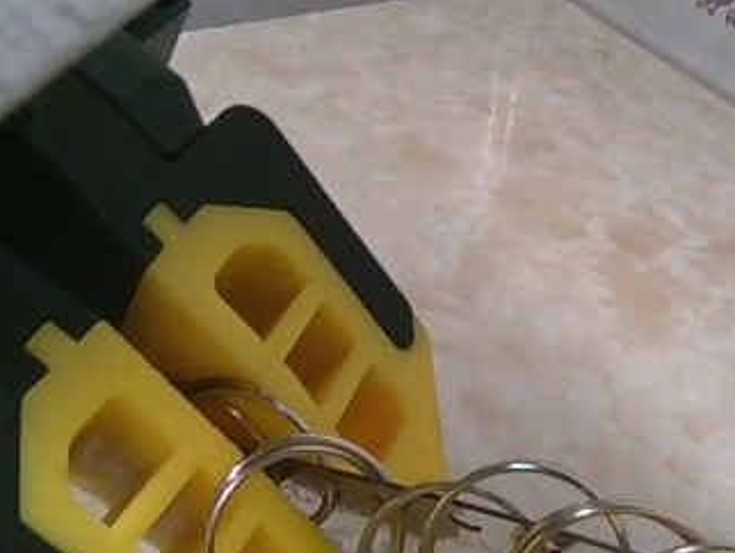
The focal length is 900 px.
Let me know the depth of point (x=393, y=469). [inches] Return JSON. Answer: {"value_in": 4.7}
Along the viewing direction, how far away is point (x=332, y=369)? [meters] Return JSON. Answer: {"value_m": 0.117}
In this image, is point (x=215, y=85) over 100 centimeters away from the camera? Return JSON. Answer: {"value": false}
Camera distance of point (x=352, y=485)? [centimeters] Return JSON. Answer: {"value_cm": 11.1}
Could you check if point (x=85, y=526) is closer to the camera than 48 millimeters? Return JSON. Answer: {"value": false}
